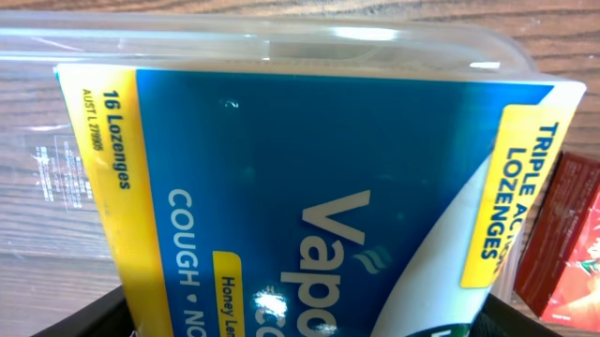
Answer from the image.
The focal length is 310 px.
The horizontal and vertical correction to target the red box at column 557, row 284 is 0.13 meters to the right and 0.05 meters down.
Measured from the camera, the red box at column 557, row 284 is 0.15 meters away.
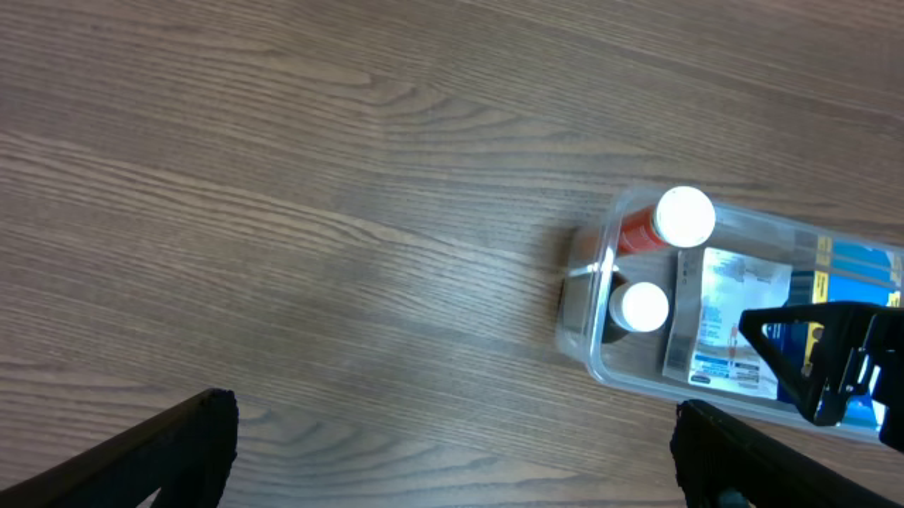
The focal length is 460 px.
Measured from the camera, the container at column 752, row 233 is 0.33 meters away.
